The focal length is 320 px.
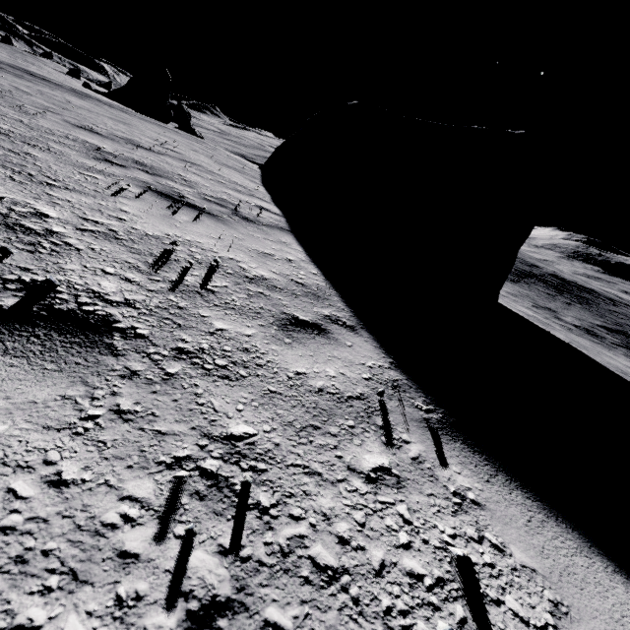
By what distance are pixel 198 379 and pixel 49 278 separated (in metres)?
0.80

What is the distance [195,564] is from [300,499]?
1.17 ft

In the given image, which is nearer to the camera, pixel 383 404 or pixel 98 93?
pixel 383 404

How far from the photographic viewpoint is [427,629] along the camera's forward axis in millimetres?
826

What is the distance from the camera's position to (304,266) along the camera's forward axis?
3.48 metres

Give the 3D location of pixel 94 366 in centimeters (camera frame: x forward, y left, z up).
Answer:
(117, 82, -19)

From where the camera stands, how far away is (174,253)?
2.38m

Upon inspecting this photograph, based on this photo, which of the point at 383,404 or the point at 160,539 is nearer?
the point at 160,539

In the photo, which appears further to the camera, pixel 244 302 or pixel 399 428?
pixel 244 302

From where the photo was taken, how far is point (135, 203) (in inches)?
125

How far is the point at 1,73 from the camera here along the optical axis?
984 centimetres

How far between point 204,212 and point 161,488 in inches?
146

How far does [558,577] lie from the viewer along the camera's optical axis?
1.14m

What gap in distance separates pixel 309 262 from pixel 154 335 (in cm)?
247

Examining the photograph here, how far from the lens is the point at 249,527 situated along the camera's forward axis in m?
0.88

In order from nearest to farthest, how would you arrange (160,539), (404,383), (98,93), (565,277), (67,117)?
(160,539) < (404,383) < (67,117) < (98,93) < (565,277)

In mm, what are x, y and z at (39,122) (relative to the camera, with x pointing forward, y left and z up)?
(4914, 4292, 3002)

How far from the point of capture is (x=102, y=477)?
0.85m

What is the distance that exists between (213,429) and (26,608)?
0.58 metres

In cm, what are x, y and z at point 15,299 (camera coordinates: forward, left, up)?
(131, 125, 6)

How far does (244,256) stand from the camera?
298 centimetres

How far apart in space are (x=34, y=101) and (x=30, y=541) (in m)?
9.82

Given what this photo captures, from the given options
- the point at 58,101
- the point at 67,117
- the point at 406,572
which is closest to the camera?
the point at 406,572
